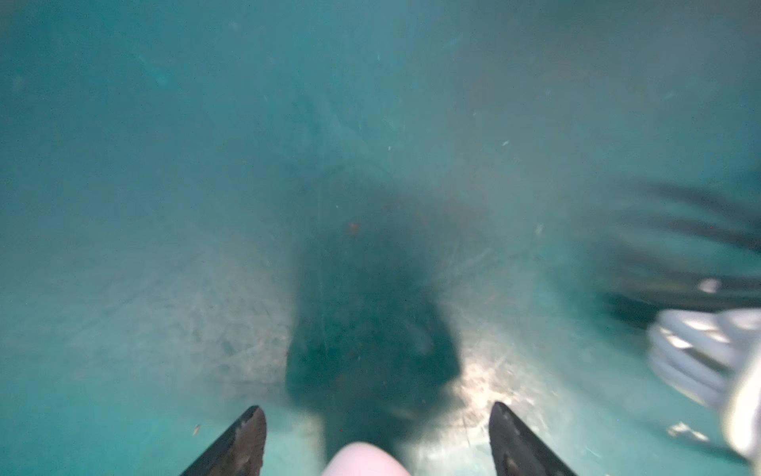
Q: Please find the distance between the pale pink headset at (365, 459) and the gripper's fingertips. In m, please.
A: Around 0.032 metres.
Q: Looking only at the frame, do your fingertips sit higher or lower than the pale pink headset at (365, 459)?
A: Higher.
